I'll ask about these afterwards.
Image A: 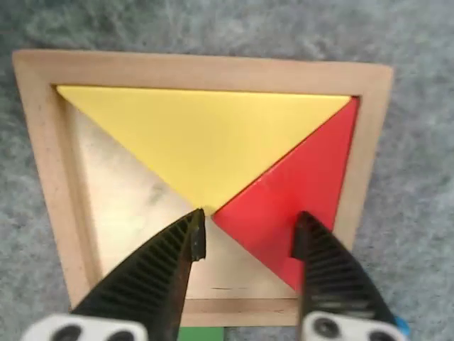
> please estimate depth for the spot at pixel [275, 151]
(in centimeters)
12.2
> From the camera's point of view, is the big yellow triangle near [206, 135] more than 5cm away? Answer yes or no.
yes
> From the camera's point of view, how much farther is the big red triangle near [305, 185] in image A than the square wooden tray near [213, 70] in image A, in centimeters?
2.1
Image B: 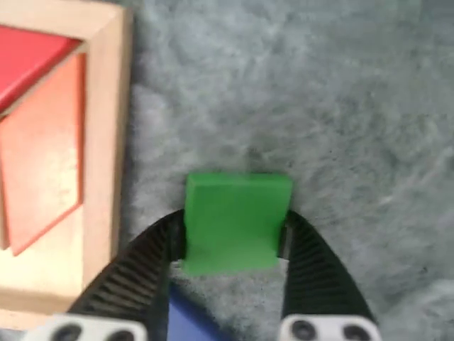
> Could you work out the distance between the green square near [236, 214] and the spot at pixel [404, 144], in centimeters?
6.0
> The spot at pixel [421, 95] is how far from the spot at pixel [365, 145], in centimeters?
2.2
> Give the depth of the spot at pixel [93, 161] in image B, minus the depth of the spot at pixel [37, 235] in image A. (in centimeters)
-4.0
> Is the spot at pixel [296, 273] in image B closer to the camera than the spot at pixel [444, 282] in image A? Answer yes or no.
yes
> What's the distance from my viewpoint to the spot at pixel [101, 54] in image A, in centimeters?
10.4
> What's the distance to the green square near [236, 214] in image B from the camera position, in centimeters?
10.6
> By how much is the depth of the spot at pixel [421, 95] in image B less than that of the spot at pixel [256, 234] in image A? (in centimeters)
3.5
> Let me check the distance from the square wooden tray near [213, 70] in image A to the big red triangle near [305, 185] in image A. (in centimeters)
5.7
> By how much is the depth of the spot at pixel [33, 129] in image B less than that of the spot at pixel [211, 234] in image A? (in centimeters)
4.6
